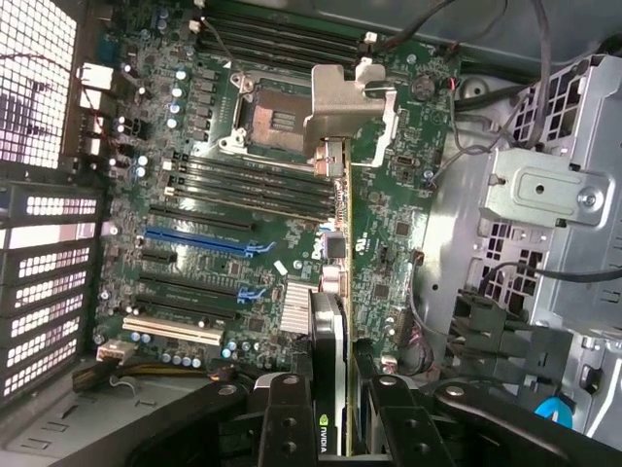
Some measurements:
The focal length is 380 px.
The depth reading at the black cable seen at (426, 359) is fourteen inches.
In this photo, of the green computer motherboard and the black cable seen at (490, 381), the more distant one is the green computer motherboard.
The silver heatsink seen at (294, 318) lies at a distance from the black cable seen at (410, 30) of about ten inches.
